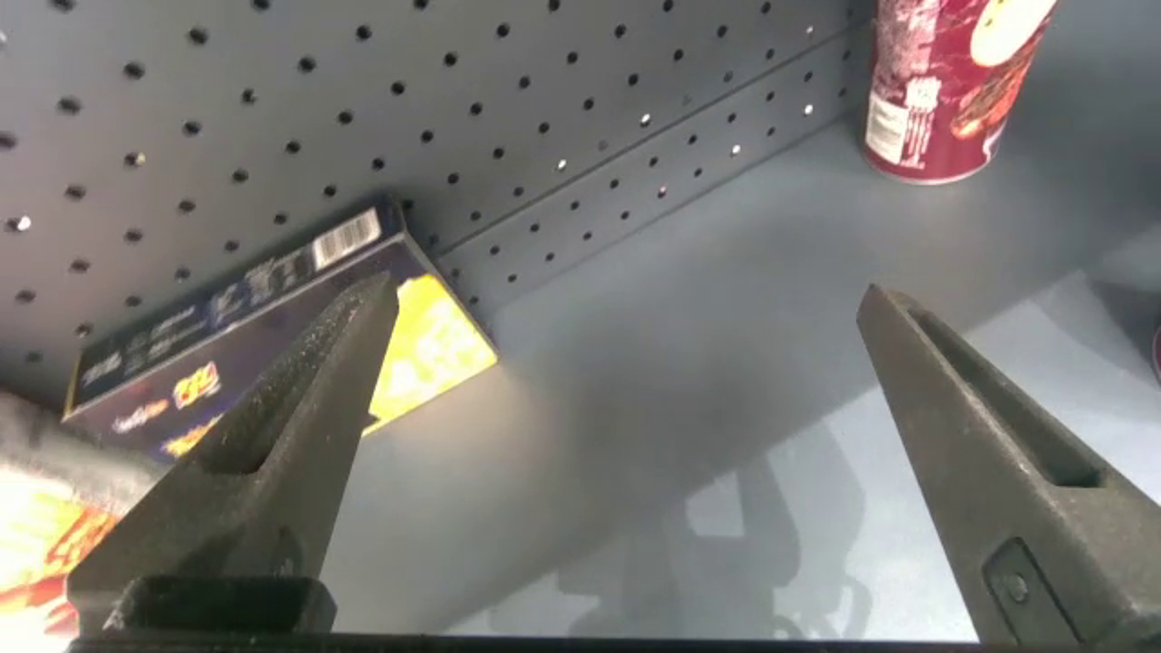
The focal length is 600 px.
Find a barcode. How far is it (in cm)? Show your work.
Location: (356, 233)
Edge pixels: (313, 257), (377, 222)
Size in the image = √((377 - 313)² + (257 - 222)²) = 73 px
Real size ≈ 3.2 cm
Distance from the camera = focal length · real size / size in the image = 600 · 3.2 / 73 = 26.3 cm
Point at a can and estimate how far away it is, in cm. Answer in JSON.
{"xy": [953, 44], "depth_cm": 26.1}
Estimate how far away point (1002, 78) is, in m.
0.28
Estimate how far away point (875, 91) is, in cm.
30.8
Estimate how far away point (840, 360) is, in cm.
28.0
